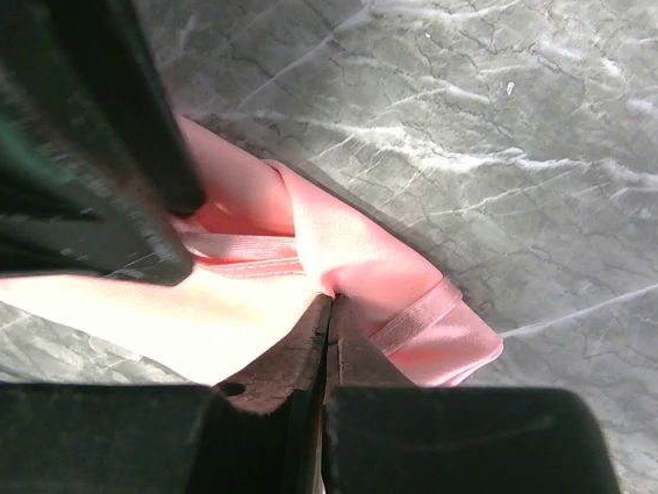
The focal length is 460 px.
pixel (323, 257) to pixel (179, 301) straight line (m): 0.059
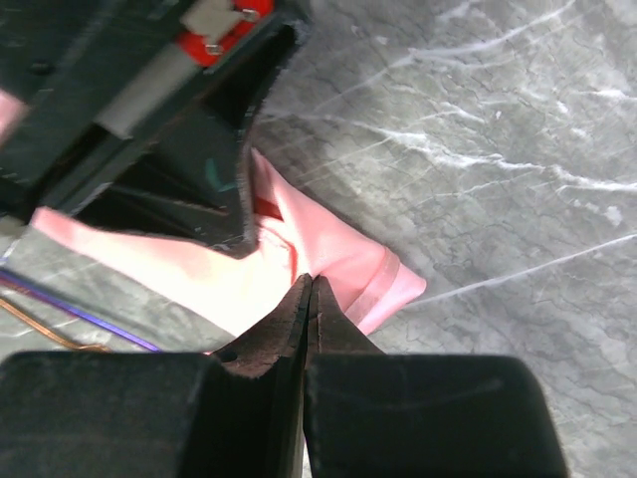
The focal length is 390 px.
pixel (517, 95) to pixel (218, 178) straight line (m): 0.121
